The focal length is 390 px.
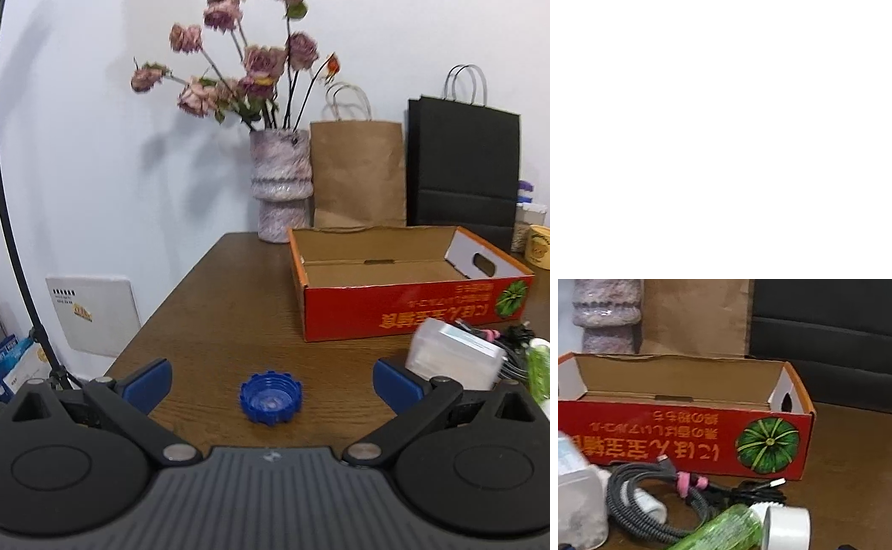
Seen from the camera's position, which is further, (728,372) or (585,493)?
(728,372)

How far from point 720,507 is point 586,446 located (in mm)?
155

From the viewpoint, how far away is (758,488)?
32.8 centimetres

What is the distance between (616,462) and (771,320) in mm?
370

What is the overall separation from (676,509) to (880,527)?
0.18 m

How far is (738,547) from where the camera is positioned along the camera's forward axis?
25.4 cm

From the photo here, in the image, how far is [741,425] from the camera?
1.187 ft

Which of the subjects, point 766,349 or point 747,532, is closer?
point 747,532

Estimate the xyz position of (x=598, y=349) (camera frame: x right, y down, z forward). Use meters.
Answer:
(-0.240, -0.129, 0.713)

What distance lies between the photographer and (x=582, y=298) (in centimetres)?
67.1

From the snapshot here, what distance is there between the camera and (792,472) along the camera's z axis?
1.247 feet

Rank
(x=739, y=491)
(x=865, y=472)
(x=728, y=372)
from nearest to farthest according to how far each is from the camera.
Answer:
1. (x=739, y=491)
2. (x=865, y=472)
3. (x=728, y=372)

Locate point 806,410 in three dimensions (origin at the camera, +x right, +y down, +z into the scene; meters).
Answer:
(0.080, -0.005, 0.377)

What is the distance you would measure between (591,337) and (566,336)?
0.610 feet

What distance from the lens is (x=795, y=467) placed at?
1.236 ft

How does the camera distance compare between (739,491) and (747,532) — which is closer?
(747,532)

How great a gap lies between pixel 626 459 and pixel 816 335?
1.268 ft

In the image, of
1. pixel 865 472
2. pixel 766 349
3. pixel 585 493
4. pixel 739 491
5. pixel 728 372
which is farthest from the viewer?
pixel 766 349

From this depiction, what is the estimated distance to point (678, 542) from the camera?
0.799 ft

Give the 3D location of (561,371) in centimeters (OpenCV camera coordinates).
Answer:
(-23.6, -6.6, 52.7)

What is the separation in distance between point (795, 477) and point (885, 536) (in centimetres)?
11.3

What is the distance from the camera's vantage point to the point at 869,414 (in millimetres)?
600

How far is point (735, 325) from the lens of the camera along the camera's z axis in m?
0.69
